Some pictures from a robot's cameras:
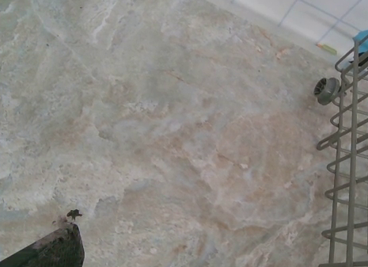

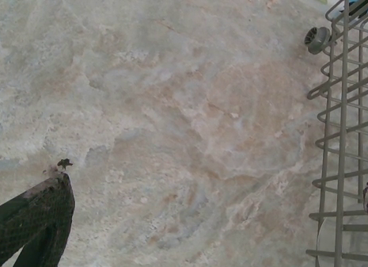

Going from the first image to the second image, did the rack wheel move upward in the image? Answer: yes
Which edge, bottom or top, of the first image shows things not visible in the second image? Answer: top
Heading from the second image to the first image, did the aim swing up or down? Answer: up
